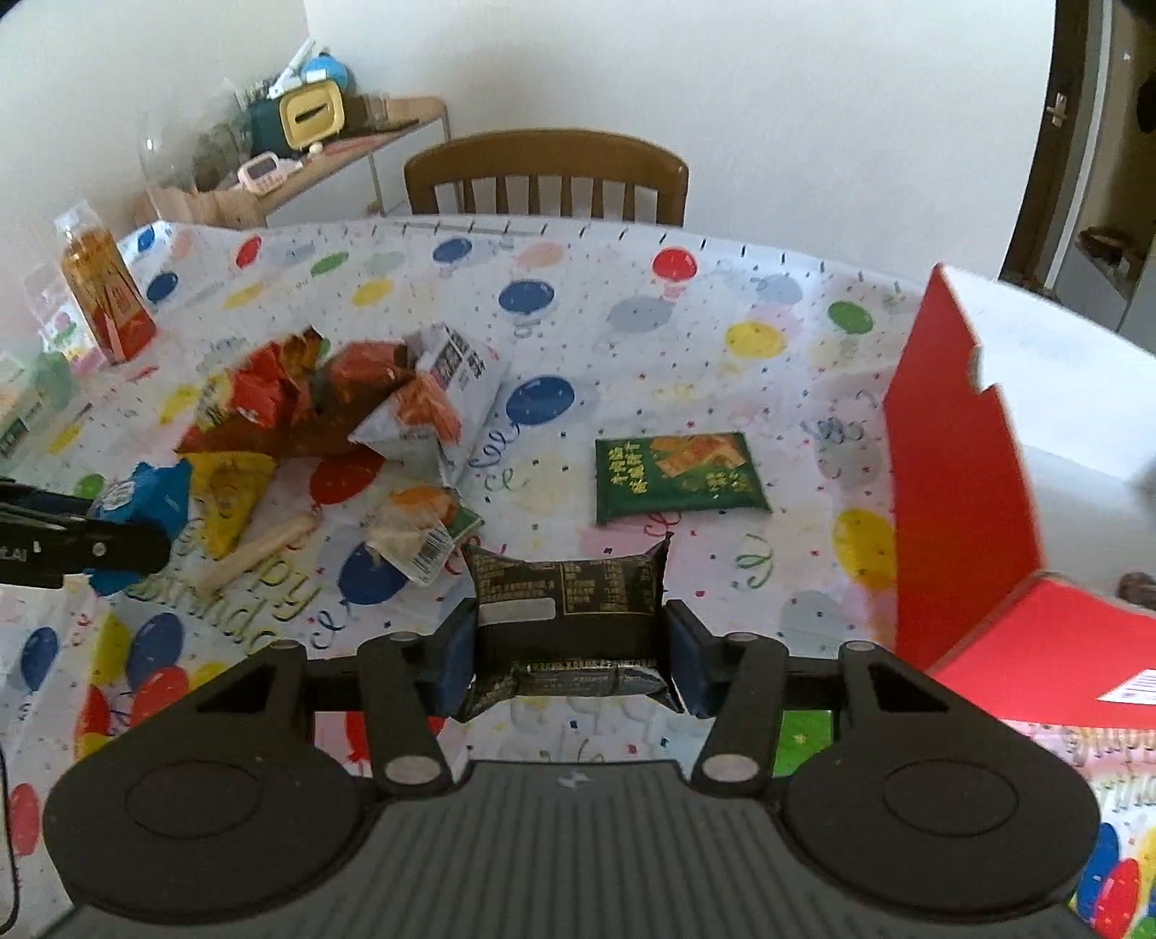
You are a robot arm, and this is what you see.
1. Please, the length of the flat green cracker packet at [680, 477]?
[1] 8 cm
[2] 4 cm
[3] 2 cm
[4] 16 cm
1
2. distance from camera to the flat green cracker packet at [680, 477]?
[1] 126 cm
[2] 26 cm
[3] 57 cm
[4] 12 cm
2
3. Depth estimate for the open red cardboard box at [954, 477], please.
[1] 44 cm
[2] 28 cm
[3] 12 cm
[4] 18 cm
4
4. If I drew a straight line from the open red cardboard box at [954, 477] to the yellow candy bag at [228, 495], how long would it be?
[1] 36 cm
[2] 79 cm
1
